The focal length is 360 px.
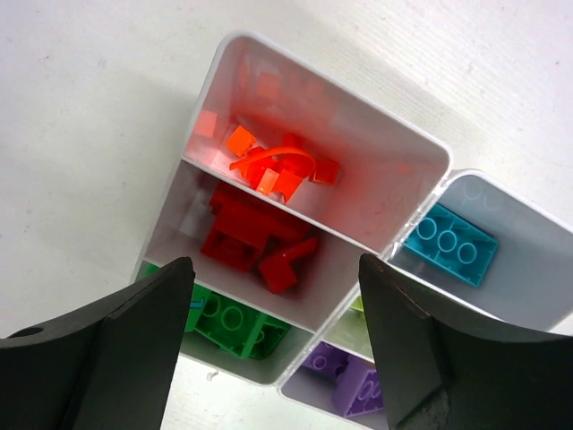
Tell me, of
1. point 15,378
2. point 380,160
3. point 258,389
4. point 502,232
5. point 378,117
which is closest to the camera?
point 15,378

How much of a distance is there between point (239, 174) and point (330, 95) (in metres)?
0.113

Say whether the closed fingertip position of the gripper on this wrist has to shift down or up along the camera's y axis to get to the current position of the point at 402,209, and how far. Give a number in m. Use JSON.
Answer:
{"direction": "up", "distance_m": 0.023}

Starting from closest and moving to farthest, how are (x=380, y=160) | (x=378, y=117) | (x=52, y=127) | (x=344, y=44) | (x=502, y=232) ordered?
1. (x=378, y=117)
2. (x=380, y=160)
3. (x=502, y=232)
4. (x=52, y=127)
5. (x=344, y=44)

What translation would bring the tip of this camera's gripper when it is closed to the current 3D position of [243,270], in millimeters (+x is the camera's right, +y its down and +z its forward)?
(-23, 13, 70)

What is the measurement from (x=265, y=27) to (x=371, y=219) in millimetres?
160

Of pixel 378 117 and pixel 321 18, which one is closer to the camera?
pixel 378 117

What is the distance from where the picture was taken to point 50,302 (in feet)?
0.798

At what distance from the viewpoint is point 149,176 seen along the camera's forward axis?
0.244 m

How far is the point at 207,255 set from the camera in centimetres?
21.6

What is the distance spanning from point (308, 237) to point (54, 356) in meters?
0.185

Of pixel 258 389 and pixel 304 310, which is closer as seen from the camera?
pixel 304 310

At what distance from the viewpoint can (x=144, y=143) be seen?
0.791 ft

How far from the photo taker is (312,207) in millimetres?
259

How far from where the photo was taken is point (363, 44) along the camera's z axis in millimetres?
256

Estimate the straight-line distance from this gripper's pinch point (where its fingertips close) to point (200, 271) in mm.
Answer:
51

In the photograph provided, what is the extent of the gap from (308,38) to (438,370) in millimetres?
239

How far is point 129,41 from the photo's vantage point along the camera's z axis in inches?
9.13

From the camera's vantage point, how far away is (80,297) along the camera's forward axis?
9.69 inches

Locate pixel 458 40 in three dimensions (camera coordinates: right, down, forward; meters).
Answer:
(0.130, -0.135, 0.267)

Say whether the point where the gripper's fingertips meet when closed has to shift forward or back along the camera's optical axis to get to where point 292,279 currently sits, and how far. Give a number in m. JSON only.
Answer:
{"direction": "forward", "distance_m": 0.057}

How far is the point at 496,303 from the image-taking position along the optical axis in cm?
20.2

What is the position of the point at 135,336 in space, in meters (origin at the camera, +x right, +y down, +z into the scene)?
(-0.041, 0.032, 0.094)

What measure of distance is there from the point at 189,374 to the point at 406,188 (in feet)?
0.697

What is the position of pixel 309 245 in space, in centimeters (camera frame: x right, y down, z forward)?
(1.3, 1.7, 21.7)

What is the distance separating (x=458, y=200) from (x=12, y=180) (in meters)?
0.275

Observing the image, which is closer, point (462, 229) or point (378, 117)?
point (378, 117)
